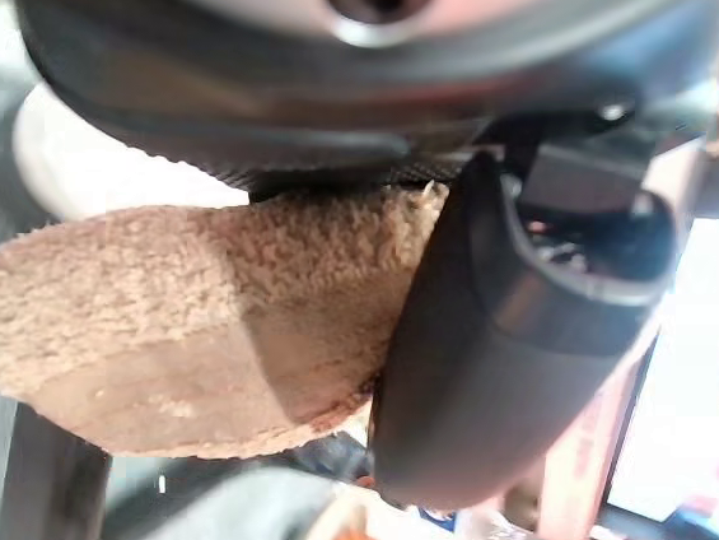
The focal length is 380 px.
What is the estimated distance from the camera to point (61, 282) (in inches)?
3.15

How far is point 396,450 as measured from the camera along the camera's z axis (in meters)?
0.081

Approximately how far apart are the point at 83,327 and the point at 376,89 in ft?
0.246

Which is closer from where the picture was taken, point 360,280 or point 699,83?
point 699,83

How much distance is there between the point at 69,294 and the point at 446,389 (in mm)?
77

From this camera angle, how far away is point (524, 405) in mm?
64

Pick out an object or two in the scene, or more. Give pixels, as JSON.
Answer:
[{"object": "fuzzy cloth", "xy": [186, 325]}]

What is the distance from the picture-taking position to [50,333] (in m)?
0.081

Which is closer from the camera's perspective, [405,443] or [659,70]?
[659,70]

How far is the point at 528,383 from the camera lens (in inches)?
2.41

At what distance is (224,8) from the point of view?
0.044 m

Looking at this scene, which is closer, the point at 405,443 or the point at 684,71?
the point at 684,71

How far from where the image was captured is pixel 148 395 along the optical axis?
3.44 inches

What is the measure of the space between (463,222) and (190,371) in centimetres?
6.6

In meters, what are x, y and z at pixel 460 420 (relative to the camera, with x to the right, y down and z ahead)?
(0.019, 0.028, 0.070)

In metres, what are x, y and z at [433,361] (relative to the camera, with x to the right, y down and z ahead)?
(0.013, 0.017, 0.069)

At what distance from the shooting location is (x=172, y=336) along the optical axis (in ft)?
0.262
